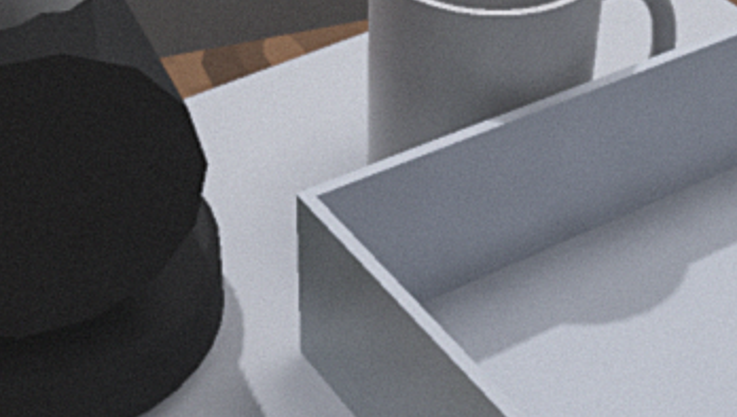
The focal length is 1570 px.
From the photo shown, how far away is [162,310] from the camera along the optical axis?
0.544 m

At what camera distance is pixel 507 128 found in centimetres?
56.4

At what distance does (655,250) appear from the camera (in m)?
0.618

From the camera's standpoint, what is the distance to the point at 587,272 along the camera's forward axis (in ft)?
1.995

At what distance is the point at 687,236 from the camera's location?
62.5cm
